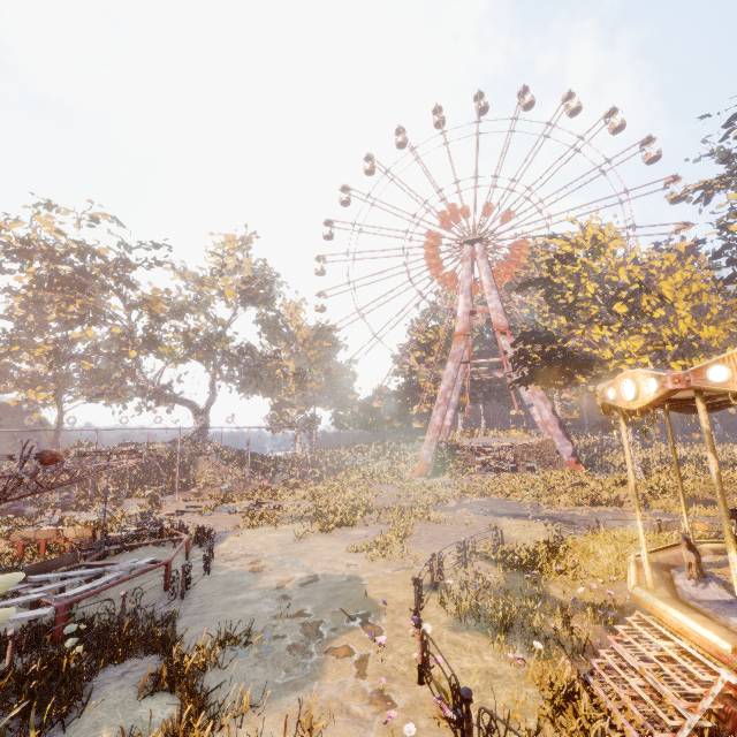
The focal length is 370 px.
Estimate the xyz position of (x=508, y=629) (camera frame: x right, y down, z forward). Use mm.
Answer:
(3070, 5723, 8086)

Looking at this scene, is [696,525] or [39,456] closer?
[39,456]

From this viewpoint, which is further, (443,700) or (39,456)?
(39,456)

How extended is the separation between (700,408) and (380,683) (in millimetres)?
6603

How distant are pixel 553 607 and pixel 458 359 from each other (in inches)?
1267

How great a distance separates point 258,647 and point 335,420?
6634cm

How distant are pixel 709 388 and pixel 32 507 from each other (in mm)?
41868

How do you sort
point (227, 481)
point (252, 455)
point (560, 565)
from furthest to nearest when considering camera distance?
point (252, 455)
point (227, 481)
point (560, 565)

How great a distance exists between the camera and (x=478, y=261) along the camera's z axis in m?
42.9

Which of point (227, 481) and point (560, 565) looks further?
point (227, 481)

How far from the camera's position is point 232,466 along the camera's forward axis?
135 feet

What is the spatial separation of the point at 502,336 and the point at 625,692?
36.5 meters

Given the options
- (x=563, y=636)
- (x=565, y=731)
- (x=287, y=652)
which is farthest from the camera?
(x=563, y=636)

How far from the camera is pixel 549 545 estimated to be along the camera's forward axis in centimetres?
1240

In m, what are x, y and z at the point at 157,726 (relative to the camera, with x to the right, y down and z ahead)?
(-3.27, 5.53, 5.70)

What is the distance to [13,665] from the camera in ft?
23.8

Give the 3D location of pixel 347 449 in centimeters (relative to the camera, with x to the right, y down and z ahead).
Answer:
(-420, 1601, 7269)

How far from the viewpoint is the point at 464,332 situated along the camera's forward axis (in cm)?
4097

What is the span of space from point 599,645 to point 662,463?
41.9m

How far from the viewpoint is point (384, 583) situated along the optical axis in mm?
11055

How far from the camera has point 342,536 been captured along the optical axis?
16.4 m

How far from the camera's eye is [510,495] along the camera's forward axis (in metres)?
28.2

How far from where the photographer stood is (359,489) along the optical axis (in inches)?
1082
